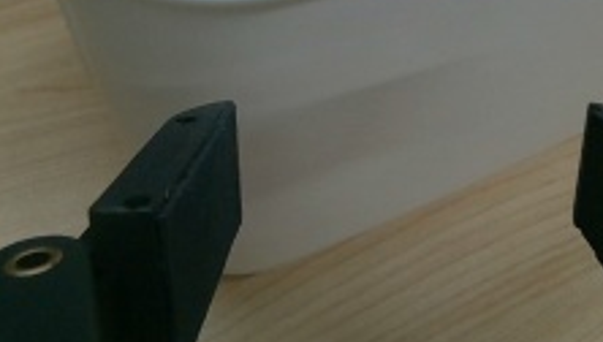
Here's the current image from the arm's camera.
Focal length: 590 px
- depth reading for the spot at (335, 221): 21.4 centimeters.
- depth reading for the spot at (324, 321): 22.2 centimeters.
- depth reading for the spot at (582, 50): 17.8 centimeters.
